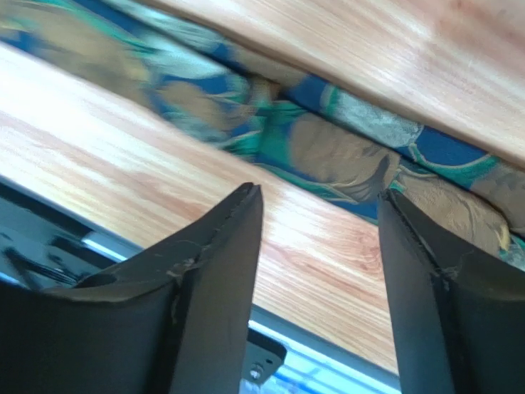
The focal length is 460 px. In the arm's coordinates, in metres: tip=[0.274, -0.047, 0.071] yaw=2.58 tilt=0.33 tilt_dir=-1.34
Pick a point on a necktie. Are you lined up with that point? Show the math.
Necktie: at (330, 151)
Going straight down, the gripper lands at: (350, 106)
Offset right in the image ~ -0.009 m
Offset up in the image ~ -0.027 m
Image right, in the arm's axes = (cos(yaw), sin(yaw)) = (cos(2.58), sin(2.58)) = (-0.846, 0.533)
Image up, in the arm's axes = (-sin(yaw), cos(yaw)) = (-0.533, -0.846)
Move = offset right * image right + offset up * image up = -0.009 * (-0.846, 0.533) + (-0.027) * (-0.533, -0.846) = (0.022, 0.018) m
Target = tip + move = (0.274, -0.047) + (0.022, 0.018) = (0.296, -0.029) m
Distance to move = sqrt(0.022**2 + 0.018**2) = 0.028 m
Lined up (within 0.02 m)? 0.028 >= 0.02, so no
